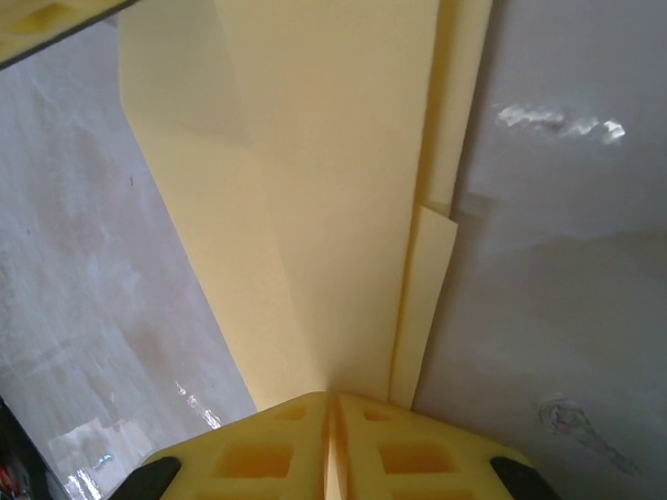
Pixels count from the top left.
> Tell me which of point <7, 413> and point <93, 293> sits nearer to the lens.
point <93, 293>
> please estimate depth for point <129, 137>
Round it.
around 12 cm
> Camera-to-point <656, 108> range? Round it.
around 5 cm
